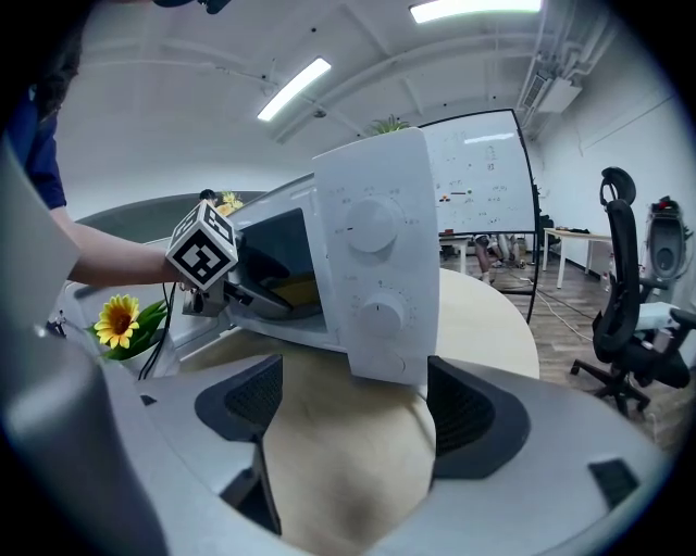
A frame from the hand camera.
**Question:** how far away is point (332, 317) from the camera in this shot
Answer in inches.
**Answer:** 8.5

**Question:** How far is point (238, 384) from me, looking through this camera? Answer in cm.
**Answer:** 4.6

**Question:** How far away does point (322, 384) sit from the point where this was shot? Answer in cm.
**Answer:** 19.5

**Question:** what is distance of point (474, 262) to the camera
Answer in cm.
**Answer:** 265.9

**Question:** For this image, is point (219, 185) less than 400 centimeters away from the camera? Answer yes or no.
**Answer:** yes

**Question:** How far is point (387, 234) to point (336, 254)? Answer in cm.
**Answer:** 5.4

